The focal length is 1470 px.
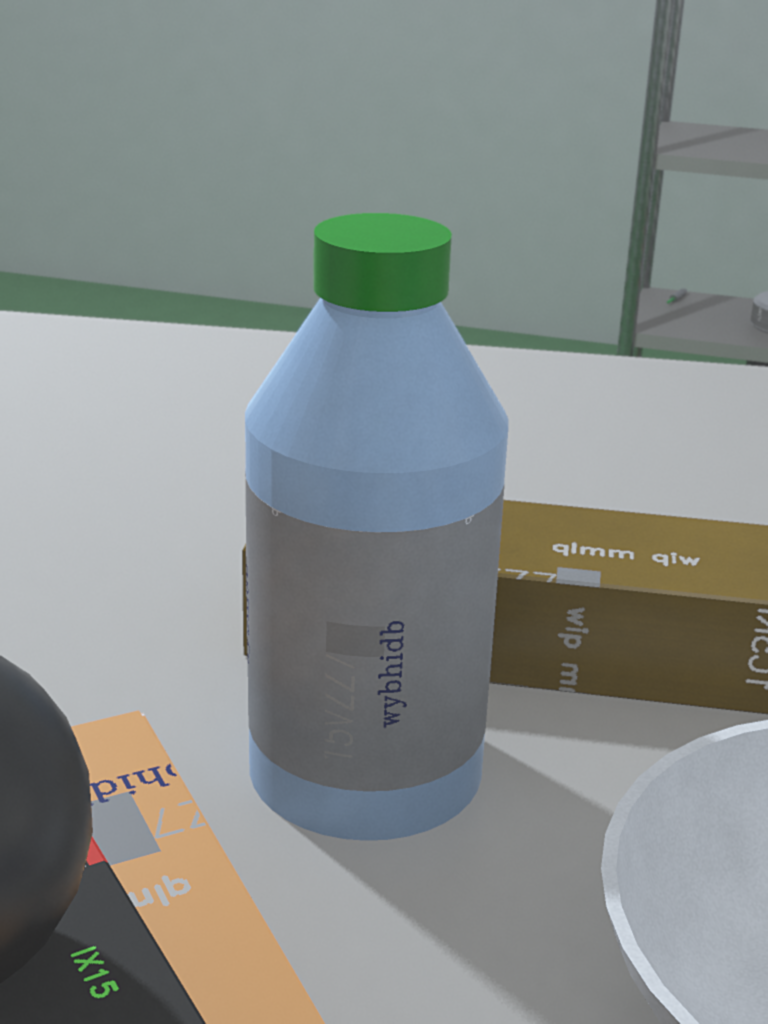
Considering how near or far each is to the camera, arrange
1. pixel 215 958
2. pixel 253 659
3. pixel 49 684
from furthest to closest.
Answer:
pixel 49 684 → pixel 253 659 → pixel 215 958

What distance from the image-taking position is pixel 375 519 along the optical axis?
317 millimetres

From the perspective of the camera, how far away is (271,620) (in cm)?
34.1

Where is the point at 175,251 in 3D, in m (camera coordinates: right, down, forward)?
(-0.459, -0.574, 3.235)

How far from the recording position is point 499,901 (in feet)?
1.11

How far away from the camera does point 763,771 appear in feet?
1.13

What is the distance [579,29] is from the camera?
2815mm

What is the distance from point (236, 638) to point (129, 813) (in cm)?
12.4

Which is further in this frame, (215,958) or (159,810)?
(159,810)

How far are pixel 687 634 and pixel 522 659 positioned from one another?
46 mm

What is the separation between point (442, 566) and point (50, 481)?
240 millimetres

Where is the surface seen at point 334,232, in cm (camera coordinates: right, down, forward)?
(-1.1, -6.0, 31.8)

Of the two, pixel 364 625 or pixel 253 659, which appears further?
pixel 253 659

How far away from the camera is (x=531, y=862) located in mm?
352

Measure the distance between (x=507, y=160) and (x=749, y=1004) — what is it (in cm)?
277.8

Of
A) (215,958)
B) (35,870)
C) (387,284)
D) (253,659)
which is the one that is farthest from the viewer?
(253,659)

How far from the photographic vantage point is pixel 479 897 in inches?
13.42

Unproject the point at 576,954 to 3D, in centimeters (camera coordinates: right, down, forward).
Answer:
(4.3, 9.8, 32.6)

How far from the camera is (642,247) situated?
1.75m

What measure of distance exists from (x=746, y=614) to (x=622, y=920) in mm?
134

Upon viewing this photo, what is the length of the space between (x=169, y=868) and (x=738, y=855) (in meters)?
0.13

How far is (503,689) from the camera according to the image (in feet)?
1.37

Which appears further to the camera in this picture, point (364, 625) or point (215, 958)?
point (364, 625)
